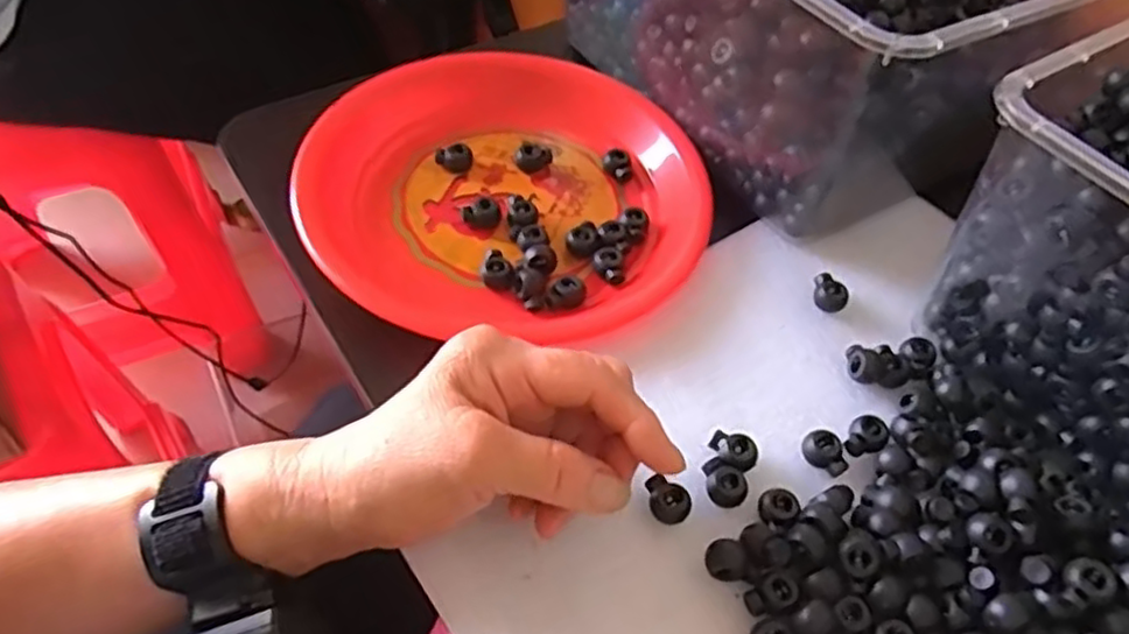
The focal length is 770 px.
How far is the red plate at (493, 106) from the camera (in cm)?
46.1
